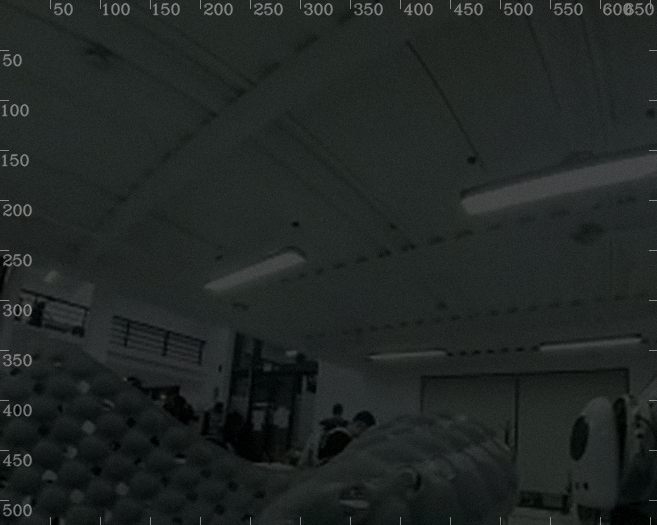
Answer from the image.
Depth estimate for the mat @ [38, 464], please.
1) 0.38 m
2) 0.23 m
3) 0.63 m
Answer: 2
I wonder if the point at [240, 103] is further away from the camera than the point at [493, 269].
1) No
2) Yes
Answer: 1
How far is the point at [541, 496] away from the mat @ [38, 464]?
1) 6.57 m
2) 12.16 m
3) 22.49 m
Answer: 1
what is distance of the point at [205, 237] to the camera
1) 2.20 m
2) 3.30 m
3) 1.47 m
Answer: 2
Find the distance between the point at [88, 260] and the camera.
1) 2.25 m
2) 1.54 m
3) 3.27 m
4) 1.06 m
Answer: 3
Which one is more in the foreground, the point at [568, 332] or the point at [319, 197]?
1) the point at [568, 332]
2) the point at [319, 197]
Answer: 2
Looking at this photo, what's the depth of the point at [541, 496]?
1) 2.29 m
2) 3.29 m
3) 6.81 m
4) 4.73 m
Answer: 4
